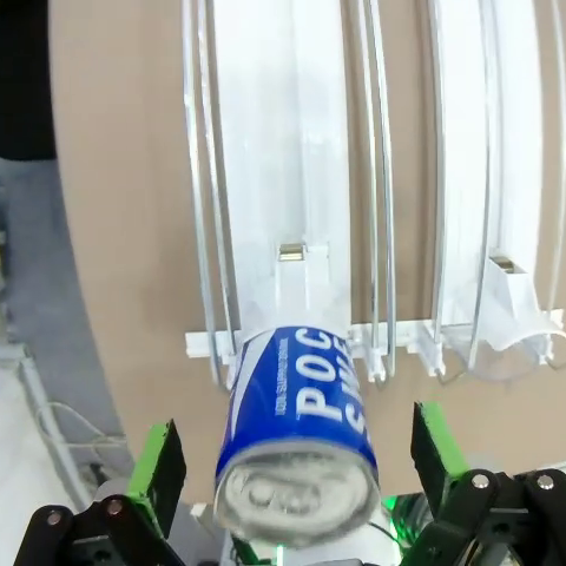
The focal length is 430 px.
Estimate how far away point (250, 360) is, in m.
0.16
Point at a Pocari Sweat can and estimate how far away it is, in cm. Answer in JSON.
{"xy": [296, 482], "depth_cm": 11.8}
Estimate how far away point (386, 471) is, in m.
0.30
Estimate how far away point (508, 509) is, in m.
0.08
